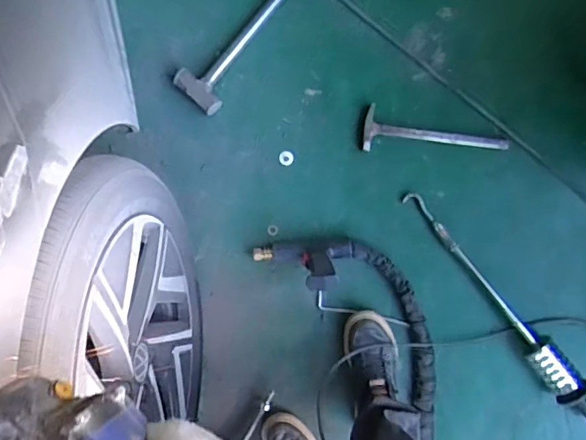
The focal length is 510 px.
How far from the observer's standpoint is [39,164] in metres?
0.483

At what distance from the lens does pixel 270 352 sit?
114.2 cm

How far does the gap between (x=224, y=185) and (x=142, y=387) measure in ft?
1.543

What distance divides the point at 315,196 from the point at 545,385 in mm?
617

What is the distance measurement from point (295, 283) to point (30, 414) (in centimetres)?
82.3

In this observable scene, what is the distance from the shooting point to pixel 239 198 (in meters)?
1.120

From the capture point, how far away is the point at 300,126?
1.098 m

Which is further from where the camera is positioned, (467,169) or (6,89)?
(467,169)

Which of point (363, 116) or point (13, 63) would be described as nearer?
point (13, 63)

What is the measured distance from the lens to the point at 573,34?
97.0cm

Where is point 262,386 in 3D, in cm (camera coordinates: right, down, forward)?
(-6.9, 37.4, 113.9)

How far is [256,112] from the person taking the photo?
3.626ft

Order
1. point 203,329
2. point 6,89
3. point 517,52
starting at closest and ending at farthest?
point 6,89
point 517,52
point 203,329

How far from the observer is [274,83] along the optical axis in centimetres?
109.2

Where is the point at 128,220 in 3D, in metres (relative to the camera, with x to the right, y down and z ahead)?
(-0.245, 0.001, 0.755)

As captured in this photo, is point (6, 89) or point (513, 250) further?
point (513, 250)

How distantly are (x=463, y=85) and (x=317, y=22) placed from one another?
1.069 feet

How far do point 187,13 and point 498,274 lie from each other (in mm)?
906

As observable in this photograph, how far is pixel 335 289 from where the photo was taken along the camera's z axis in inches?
43.13

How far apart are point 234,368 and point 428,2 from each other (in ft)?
2.871

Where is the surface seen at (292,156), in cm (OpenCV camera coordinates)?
(-0.2, -13.7, 110.2)

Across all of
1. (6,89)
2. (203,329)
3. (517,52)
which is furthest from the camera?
(203,329)

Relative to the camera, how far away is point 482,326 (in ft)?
3.479
